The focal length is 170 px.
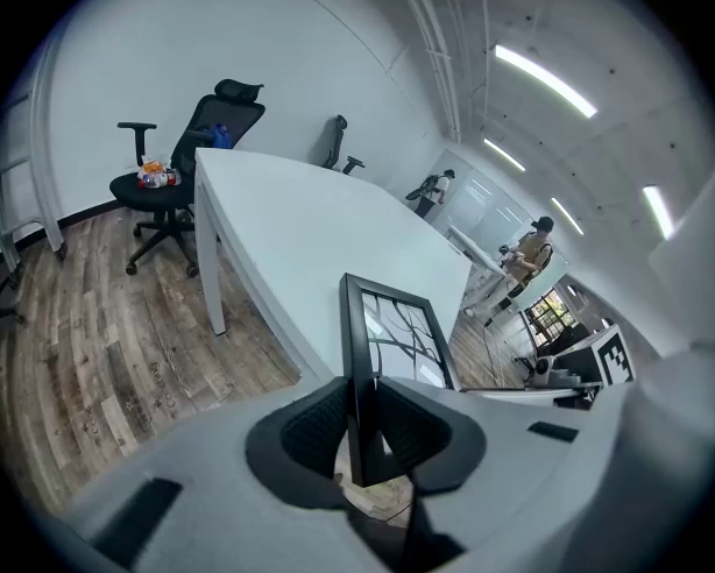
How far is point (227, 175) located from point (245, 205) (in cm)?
11.5

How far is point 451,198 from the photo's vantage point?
463.0 cm

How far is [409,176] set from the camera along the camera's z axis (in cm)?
429.3

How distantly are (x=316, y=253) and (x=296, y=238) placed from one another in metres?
0.031

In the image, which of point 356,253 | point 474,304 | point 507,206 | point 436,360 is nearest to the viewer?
point 436,360

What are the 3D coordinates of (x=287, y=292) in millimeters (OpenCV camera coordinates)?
(-56, 5, 136)

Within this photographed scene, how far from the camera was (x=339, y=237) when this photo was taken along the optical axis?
248mm

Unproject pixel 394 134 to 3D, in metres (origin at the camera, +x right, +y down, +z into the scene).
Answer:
(0.688, -2.917, 2.739)

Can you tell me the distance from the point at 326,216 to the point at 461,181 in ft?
19.326

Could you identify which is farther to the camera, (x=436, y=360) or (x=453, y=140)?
(x=453, y=140)

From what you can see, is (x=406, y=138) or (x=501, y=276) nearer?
(x=501, y=276)

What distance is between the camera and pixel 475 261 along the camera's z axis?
139.2 cm

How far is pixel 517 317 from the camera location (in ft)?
12.474

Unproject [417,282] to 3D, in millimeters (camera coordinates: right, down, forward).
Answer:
(95, -7, 272)

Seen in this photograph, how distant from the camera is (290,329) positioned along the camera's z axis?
4.90 inches

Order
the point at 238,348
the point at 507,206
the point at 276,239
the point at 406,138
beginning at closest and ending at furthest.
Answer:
the point at 276,239, the point at 238,348, the point at 406,138, the point at 507,206

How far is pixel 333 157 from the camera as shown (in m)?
2.101

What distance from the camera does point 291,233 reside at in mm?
198

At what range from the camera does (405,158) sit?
3.589 metres

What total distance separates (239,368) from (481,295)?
2540 millimetres

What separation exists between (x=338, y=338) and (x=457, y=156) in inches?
246.43

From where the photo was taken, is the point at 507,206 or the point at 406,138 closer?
the point at 406,138

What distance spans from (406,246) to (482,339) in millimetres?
2345
